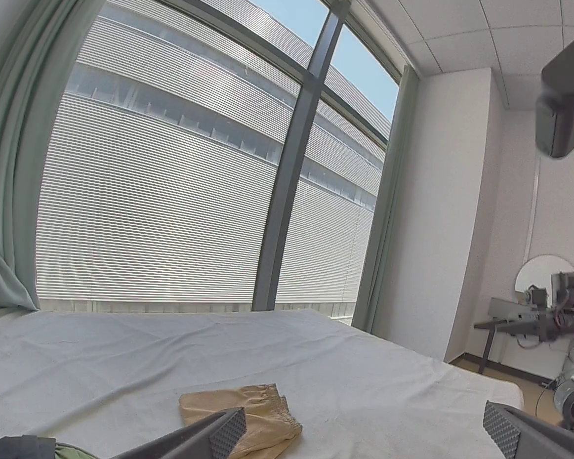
[request] Tell me how far into the scene the surface at (198, 106) sits, measured from the camera. (in m) Number only.
[reply] 1.42
[request] the depth at the surface at (258, 449) in m? Number only.
[reply] 0.40
[request] Give the 3D distance separating the surface at (161, 265) and the surface at (300, 120). (in m) Number only.
[reply] 1.27
[request] Has the surface at (128, 276) got more than 2.9 m of space between it and the camera?
[reply] no
[request] what depth is the surface at (211, 224) at
(in m) Number only.
[reply] 1.54
[request] I'm checking: the surface at (300, 120) further than 1.1 m from the camera?
[reply] yes
[request] Can you tell how far the surface at (345, 58) is from the camera in m? Number only.
[reply] 2.08
